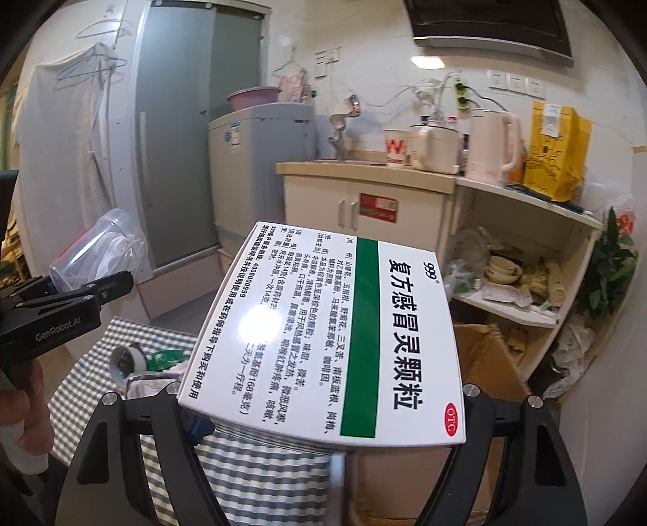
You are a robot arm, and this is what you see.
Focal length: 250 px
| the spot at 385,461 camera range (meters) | 0.279 |
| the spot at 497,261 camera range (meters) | 0.773 |
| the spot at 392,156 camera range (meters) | 0.725 |
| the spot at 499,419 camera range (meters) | 0.057 |
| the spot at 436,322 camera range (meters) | 0.072 |
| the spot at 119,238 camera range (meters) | 0.148 |
